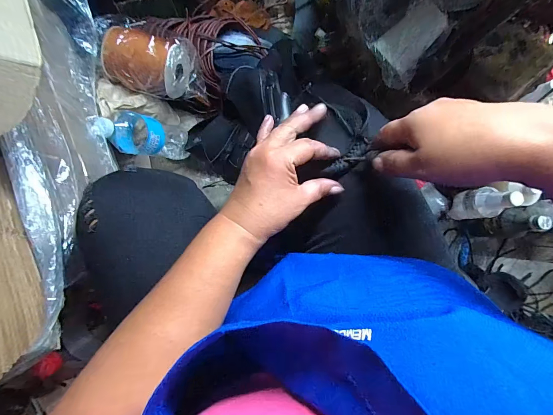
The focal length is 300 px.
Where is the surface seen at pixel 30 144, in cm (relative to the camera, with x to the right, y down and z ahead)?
(-26.1, -6.7, 31.6)

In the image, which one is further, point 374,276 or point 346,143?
point 346,143

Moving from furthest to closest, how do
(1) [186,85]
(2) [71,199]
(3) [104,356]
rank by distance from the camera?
(1) [186,85]
(2) [71,199]
(3) [104,356]

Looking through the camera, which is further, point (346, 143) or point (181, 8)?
point (181, 8)

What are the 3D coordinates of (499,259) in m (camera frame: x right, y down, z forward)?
(0.595, 0.139, 0.794)

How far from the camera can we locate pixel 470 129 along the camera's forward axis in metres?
0.20

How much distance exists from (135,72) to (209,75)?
16.0cm

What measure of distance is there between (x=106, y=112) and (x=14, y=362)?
0.43 meters

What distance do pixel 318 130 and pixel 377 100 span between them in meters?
0.25

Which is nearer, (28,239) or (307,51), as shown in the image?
(28,239)

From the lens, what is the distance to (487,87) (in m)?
0.46

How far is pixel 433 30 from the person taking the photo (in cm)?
41.3

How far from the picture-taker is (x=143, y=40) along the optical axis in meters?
0.56

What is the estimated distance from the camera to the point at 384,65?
445 mm

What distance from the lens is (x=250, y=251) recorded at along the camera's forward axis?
0.886 feet

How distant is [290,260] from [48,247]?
0.25 m

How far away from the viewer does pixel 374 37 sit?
1.443 ft

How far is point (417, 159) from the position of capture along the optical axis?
0.23 meters

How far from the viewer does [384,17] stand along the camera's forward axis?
0.44 meters

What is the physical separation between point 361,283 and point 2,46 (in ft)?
1.14

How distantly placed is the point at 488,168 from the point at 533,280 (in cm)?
80.0

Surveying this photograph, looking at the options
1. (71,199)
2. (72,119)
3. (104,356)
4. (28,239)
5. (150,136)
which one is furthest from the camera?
(150,136)

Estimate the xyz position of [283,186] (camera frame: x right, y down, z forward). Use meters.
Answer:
(0.006, -0.019, 0.270)
